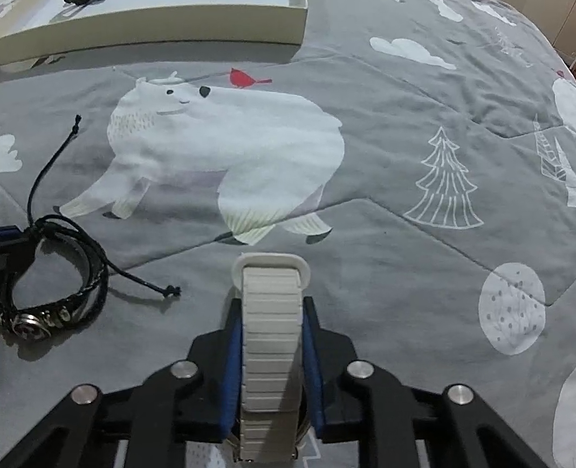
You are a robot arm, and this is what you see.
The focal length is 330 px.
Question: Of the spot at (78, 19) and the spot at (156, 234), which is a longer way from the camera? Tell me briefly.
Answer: The spot at (78, 19) is the farther one.

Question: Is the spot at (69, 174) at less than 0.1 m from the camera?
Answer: no

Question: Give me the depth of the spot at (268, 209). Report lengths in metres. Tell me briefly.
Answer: The depth is 0.167 m.

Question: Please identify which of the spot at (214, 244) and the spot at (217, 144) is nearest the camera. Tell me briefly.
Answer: The nearer one is the spot at (214, 244).

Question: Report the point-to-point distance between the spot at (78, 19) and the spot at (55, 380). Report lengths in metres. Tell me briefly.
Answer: Straight line: 0.261 m.

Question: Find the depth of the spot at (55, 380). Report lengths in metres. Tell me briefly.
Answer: Its depth is about 0.116 m.

